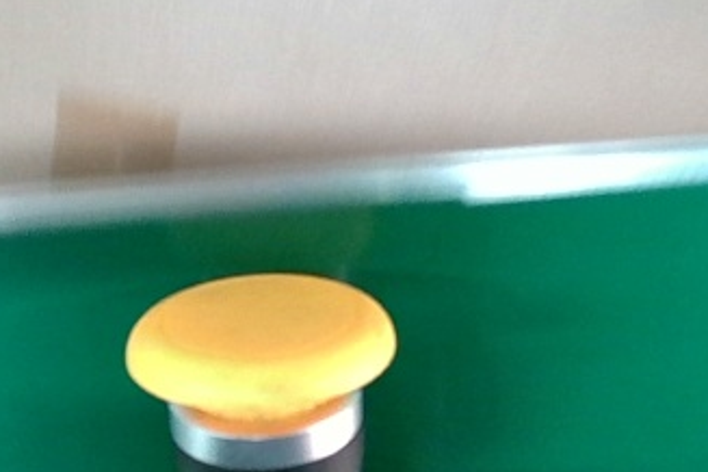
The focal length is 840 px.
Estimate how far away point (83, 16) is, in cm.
19.7
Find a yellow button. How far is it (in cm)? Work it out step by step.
Position in the image: (263, 349)
Opposite edges: (129, 370), (393, 332)
Span in the image = sqrt((393 - 129)**2 + (370 - 332)**2) = 267 px
True span ~ 4.1 cm
Depth = focal length * true span / span in the image = 840 * 4.1 / 267 = 12.9 cm
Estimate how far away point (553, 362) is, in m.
0.165
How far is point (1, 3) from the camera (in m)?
0.196
